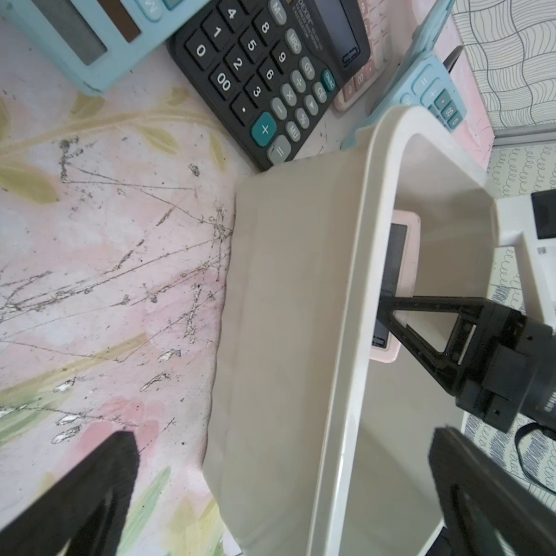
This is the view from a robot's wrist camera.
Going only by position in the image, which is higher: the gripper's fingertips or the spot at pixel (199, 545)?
In the image, the gripper's fingertips appear higher than the spot at pixel (199, 545).

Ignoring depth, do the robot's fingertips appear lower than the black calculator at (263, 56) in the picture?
Yes.

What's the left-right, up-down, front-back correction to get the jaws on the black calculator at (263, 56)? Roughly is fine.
For the tool tip to get to the black calculator at (263, 56), move it 15 mm left, 116 mm up and 211 mm forward.

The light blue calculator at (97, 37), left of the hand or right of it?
Relative to the gripper, the light blue calculator at (97, 37) is on the left.

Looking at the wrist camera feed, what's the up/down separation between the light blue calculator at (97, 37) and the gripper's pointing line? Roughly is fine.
The gripper's vertical error to the light blue calculator at (97, 37), expressed in its own frame, is 115 mm up.

